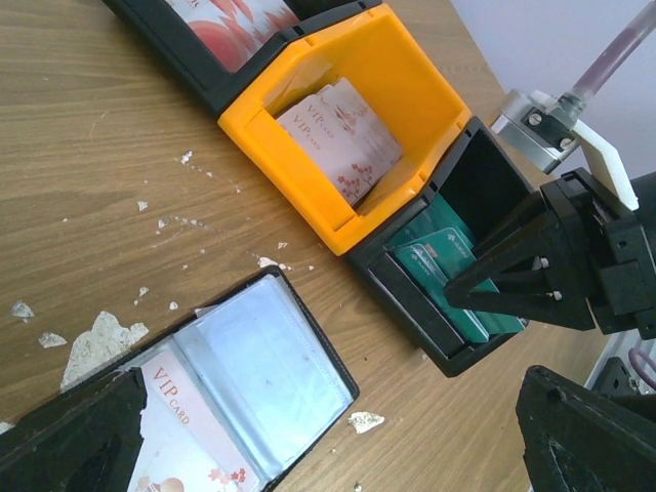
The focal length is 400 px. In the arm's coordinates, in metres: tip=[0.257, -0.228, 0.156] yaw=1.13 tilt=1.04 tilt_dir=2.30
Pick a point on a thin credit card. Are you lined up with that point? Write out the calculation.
Thin credit card: at (415, 260)
Going straight down, the gripper lands at: (177, 427)
Error right in the picture ≈ 0.130 m
Error up in the picture ≈ 0.104 m
Picture right, in the arm's axes = (cos(yaw), sin(yaw)) = (cos(1.13), sin(1.13)) = (0.427, 0.904)
Picture up, in the arm's axes = (-sin(yaw), cos(yaw)) = (-0.904, 0.427)
Move = error right × picture right + error up × picture up = 0.130 × (0.427, 0.904) + 0.104 × (-0.904, 0.427) = (-0.039, 0.162) m
Target = tip + move = (0.257, -0.228) + (-0.039, 0.162) = (0.218, -0.066) m
Length of the move = √((-0.039)² + 0.162²) = 0.167 m
Lined up (within 0.02 m)? 0.167 ≥ 0.02, so no
